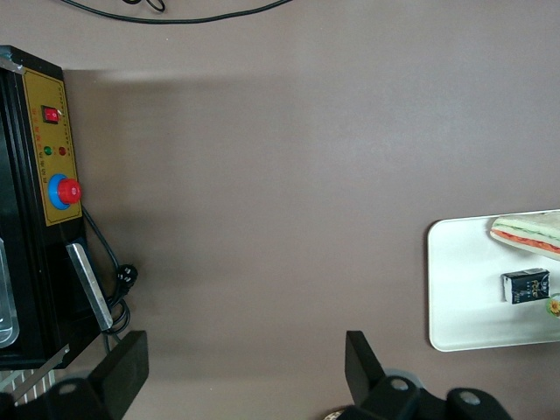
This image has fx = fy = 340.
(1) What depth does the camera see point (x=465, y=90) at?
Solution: 57.8 centimeters
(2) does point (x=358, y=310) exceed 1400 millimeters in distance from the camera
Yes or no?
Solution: no
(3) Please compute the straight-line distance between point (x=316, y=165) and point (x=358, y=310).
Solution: 27.9 centimeters
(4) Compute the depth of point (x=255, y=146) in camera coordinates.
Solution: 58.0 centimeters
